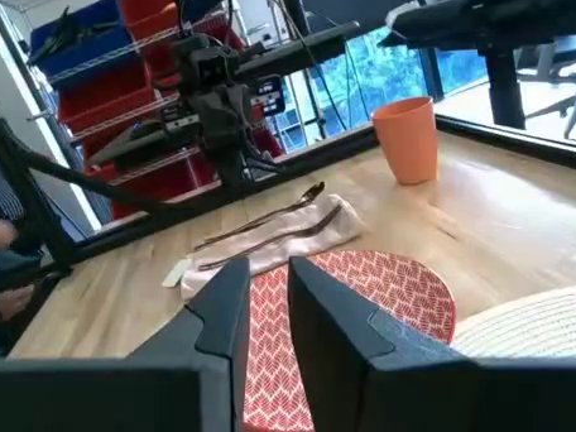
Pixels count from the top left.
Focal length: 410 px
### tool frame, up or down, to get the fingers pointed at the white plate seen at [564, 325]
In the end effector's frame, the vertical direction toward the white plate seen at [564, 325] is down.

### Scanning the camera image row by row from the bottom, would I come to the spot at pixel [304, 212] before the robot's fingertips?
No.

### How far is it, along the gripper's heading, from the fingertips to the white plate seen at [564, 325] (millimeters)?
Still 131 mm.

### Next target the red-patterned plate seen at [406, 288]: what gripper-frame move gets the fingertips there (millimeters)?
The move is 136 mm to the right, 133 mm down and 208 mm forward.

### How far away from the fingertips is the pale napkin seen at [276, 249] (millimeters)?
I'd put it at 416 mm.

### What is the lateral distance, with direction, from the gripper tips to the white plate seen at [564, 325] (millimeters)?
My estimate is 210 mm to the right.

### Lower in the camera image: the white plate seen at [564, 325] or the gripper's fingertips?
The white plate seen at [564, 325] is lower in the camera image.

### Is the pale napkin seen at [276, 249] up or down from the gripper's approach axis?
For pointing at the pale napkin seen at [276, 249], the required vertical shift in the gripper's frame is down.

